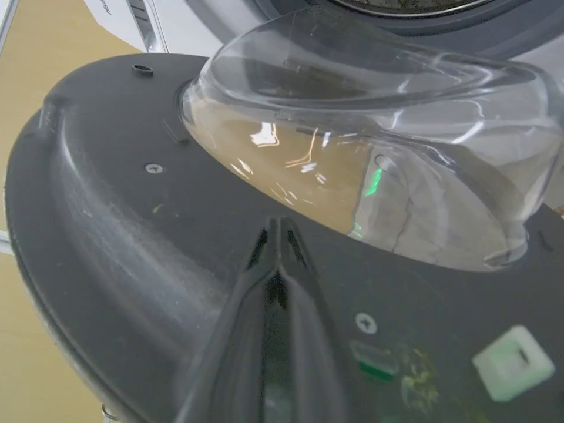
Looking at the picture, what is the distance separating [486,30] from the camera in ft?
1.03

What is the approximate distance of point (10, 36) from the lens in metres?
0.92

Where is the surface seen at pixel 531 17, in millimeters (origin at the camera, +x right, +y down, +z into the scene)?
(242, -188, 271)

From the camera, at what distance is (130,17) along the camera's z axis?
0.40 m

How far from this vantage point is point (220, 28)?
38.6 cm

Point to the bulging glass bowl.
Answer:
(380,146)

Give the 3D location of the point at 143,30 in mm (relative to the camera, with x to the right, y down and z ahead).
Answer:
(-213, -281, 432)

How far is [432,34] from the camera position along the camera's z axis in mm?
372

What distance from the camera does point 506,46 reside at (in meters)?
0.30

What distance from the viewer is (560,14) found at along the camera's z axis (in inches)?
9.88

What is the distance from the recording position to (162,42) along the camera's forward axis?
0.43 metres

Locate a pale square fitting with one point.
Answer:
(512, 363)

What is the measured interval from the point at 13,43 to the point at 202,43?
3.316ft

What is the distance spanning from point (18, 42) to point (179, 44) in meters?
0.96

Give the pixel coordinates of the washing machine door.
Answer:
(133, 205)
